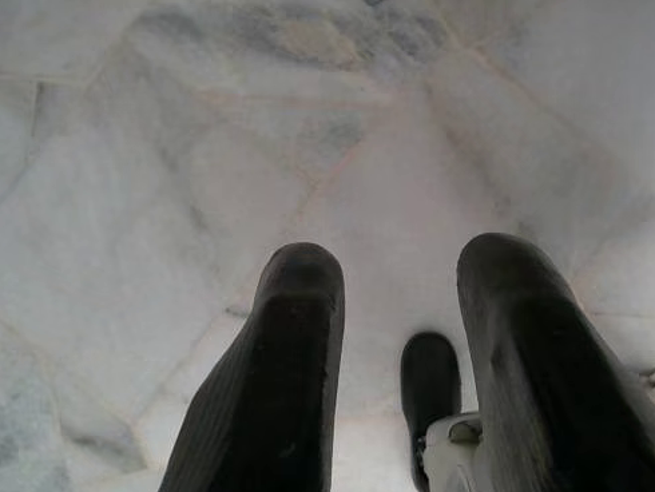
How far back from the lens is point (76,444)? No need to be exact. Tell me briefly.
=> Point (76,444) appears at a camera distance of 70 centimetres.
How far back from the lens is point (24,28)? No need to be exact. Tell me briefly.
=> Point (24,28) appears at a camera distance of 72 centimetres.
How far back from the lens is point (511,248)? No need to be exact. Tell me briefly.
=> Point (511,248) appears at a camera distance of 9 centimetres.
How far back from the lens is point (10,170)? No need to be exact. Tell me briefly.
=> Point (10,170) appears at a camera distance of 72 centimetres.
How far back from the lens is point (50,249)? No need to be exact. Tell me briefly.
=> Point (50,249) appears at a camera distance of 71 centimetres.
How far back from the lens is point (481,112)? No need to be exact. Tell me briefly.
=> Point (481,112) appears at a camera distance of 64 centimetres.
